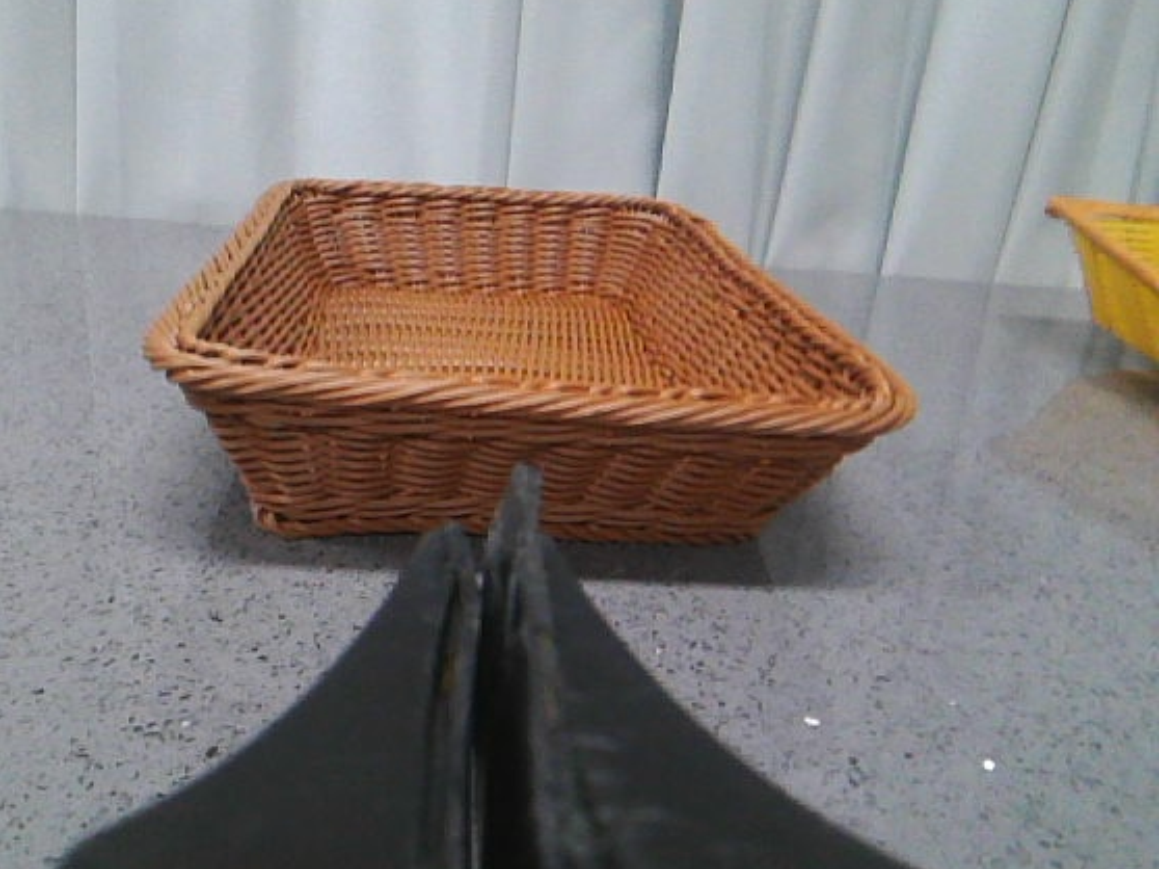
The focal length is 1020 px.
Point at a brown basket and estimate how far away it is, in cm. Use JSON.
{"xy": [385, 346], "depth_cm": 49.8}
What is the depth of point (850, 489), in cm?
41.3
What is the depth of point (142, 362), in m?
0.48
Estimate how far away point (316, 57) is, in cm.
73.6
